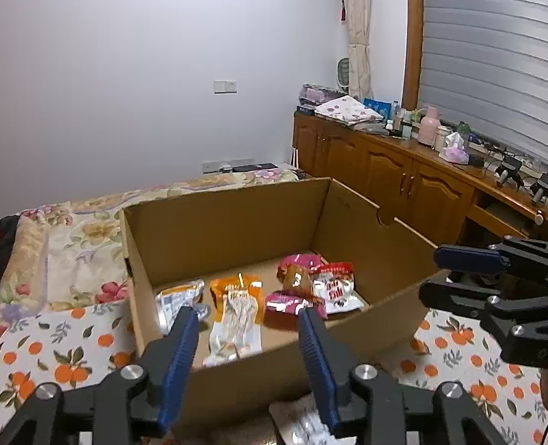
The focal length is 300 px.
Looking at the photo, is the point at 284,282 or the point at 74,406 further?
the point at 284,282

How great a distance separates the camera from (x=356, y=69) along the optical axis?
1.89 metres

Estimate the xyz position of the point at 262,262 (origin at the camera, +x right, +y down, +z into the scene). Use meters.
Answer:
(-0.017, 0.061, 0.451)

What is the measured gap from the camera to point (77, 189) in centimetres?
171.5

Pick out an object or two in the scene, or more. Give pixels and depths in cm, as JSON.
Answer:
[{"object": "cardboard box", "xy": [233, 217], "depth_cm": 39.6}, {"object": "bed", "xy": [68, 343], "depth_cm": 27.0}]

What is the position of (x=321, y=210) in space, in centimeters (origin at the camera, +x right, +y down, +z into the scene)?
(7.4, -1.9, 46.4)

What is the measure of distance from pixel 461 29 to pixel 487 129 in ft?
2.16

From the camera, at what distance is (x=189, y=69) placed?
175.7 cm

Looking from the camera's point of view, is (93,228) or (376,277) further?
(93,228)

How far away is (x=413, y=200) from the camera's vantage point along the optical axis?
1.48m

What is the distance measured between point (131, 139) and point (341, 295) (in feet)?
6.11

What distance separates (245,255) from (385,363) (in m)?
0.25

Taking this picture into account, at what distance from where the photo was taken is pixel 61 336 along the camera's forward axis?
27.6cm

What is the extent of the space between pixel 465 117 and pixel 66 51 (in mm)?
2473

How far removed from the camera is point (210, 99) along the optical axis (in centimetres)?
193.1

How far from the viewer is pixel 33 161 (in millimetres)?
1453

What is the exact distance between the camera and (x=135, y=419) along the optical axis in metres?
0.06
